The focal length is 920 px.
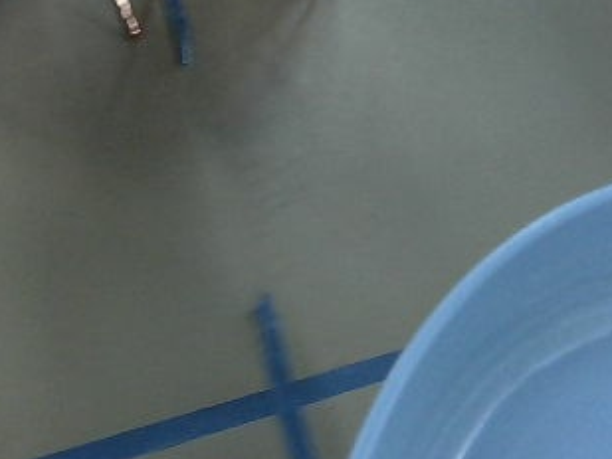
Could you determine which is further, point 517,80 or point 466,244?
point 517,80

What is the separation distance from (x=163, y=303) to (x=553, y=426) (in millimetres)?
182

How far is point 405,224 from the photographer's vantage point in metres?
0.391

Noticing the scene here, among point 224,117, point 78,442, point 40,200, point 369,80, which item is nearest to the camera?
point 78,442

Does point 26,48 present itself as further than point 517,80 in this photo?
No

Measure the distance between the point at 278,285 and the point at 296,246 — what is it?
1.9 cm

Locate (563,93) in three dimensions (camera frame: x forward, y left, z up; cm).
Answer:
(43.7, -11.9, 6.3)

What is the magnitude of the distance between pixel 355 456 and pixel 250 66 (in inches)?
9.94

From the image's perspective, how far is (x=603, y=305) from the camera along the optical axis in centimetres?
20.7

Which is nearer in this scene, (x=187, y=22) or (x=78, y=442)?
(x=78, y=442)

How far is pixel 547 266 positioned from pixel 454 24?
262 mm

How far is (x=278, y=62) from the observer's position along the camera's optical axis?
401 millimetres

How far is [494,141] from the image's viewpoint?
0.417 metres

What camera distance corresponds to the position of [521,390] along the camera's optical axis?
0.203 meters

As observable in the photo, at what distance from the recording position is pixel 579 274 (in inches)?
7.87

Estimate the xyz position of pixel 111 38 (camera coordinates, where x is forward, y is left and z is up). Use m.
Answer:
(0.383, 0.082, 0.081)

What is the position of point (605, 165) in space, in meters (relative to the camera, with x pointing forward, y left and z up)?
(0.429, -0.136, 0.029)

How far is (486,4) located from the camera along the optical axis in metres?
0.443

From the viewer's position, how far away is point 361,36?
1.369ft

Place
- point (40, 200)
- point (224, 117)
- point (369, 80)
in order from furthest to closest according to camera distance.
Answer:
point (369, 80) > point (224, 117) > point (40, 200)

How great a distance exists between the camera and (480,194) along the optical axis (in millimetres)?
406

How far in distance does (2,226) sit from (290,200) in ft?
0.378

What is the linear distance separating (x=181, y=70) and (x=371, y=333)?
13.6 cm
